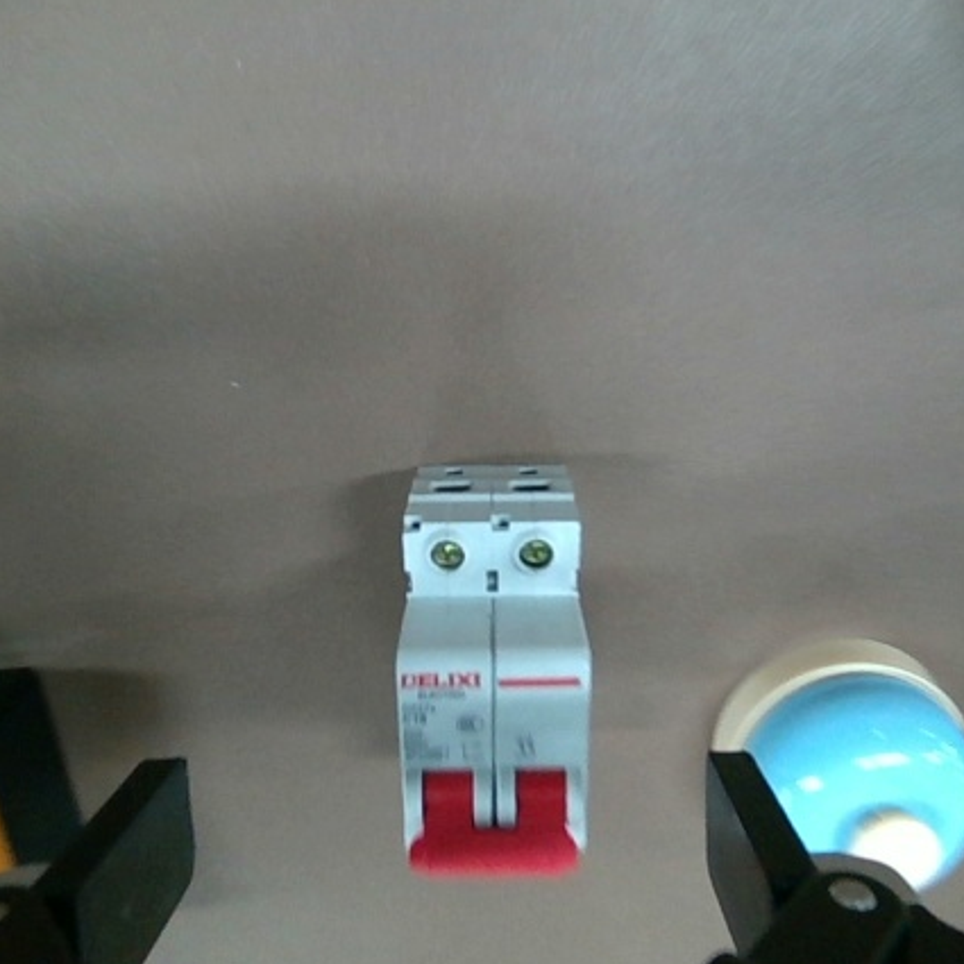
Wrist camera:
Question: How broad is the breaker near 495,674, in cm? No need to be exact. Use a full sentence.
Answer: The true width of the breaker near 495,674 is 4 centimeters.

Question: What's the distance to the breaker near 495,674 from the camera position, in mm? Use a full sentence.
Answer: The breaker near 495,674 appears at a camera distance of 169 millimeters.

